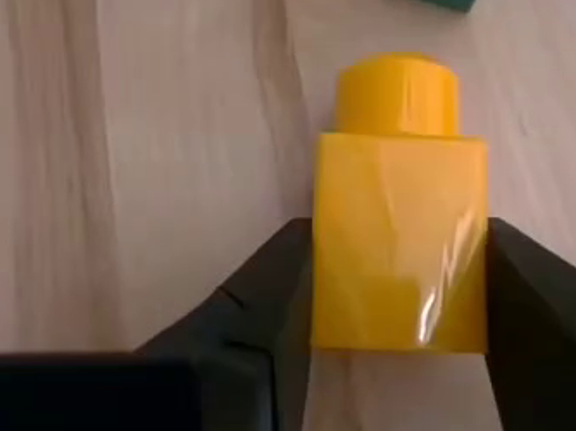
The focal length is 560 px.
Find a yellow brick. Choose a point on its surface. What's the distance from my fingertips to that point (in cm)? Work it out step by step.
Where the fingertips would meet: at (398, 240), depth ≈ 10.9 cm
Yellow brick: at (400, 237), depth ≈ 9.5 cm
Ahead = object depth − fingertip depth = 9.5 − 10.9 = -1.4 cm
Right of the fingertips ≈ -0.1 cm
Down from the fingertips ≈ -0.3 cm
Distance = √(ahead² + right² + down²) = √((-1.4)² + (-0.1)² + (-0.3)²) = 1.4 cm
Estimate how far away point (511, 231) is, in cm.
9.8
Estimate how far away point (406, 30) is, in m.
0.14
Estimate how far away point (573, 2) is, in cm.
14.7
